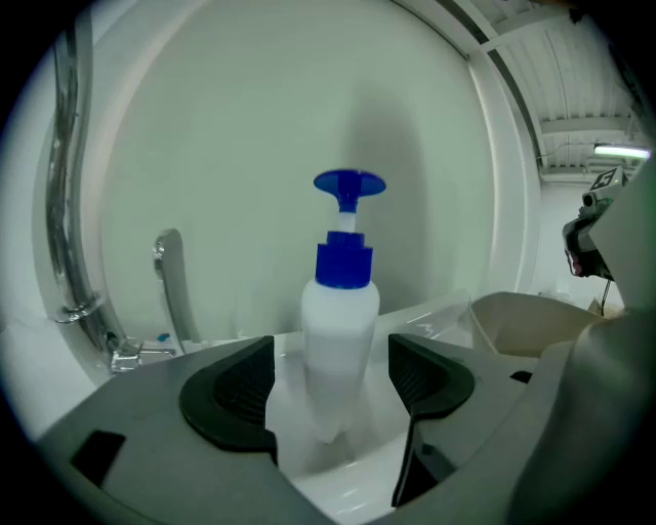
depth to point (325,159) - 245 mm
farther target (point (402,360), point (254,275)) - point (254,275)
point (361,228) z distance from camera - 295 mm
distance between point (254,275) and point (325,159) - 233 mm
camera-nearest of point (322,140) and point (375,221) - point (322,140)
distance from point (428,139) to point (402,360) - 529 mm
